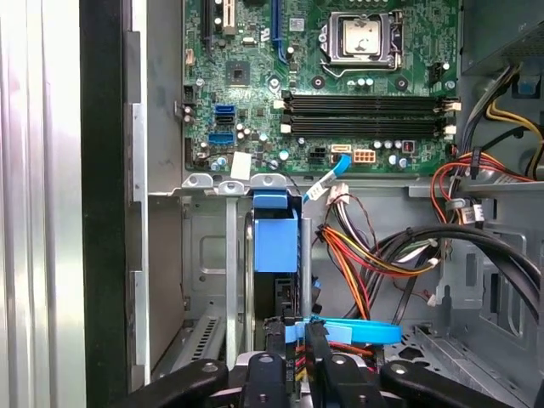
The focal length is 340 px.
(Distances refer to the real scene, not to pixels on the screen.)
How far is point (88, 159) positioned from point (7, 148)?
0.249 metres

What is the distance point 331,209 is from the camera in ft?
1.025

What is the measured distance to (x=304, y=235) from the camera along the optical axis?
17.5 centimetres

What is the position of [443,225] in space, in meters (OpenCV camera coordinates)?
(0.128, 0.013, 0.250)

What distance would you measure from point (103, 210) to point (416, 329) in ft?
0.977

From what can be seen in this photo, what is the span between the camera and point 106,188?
0.148 metres

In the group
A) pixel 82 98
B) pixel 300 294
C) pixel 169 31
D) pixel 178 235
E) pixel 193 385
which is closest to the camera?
pixel 193 385

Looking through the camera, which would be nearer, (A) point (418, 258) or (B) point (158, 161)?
(B) point (158, 161)

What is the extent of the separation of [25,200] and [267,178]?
28.6 cm

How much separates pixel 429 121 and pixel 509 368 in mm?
204

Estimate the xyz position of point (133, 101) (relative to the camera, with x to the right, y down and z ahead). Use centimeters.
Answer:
(-6.3, -4.8, 15.2)

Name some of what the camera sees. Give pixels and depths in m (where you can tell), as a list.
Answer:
- blue flat cable [357,330]
- disk [276,242]: 0.165 m

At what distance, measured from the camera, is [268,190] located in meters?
0.163

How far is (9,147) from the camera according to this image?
32.1 cm

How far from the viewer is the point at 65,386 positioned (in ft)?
1.085

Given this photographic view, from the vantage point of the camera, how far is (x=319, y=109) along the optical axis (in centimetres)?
29.8

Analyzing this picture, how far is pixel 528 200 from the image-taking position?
0.218m

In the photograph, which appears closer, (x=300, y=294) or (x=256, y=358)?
(x=256, y=358)
